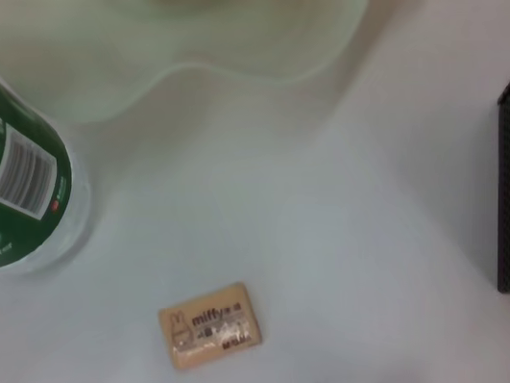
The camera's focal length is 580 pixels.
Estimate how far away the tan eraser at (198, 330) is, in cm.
20.2
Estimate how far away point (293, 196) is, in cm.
21.4
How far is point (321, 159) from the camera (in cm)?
21.5
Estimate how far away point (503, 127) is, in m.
0.202
